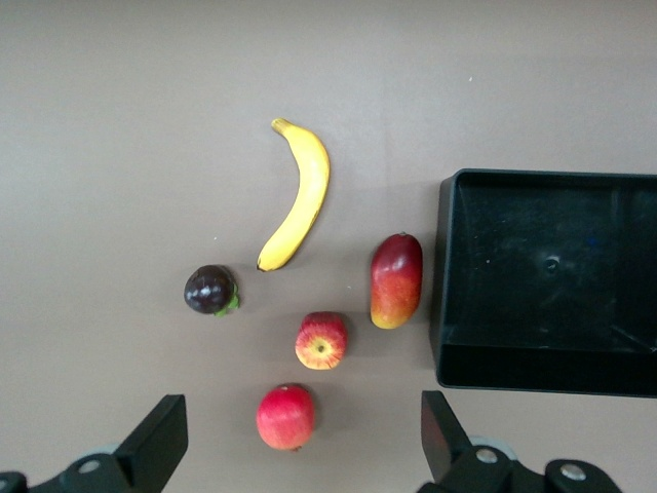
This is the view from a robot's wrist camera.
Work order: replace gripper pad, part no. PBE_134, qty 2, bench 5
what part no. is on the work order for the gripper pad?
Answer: The part number is PBE_134.
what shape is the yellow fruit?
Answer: It's long and curved, like a crescent.
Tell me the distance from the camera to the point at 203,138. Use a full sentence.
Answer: The point at 203,138 appears at a camera distance of 19.9 inches.
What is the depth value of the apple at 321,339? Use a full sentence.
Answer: The distance between the camera and the apple at 321,339 comes out to 18.9 inches.
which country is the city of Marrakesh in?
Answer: Marrakesh is in Morocco.
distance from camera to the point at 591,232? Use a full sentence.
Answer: The photo places the point at 591,232 at a depth of 19.6 inches.
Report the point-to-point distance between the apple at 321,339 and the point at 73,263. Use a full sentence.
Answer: The 3D distance between the apple at 321,339 and the point at 73,263 comes to 14.3 inches.
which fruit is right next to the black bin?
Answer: the red and yellow mango
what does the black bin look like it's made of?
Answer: It looks like it's made of plastic.
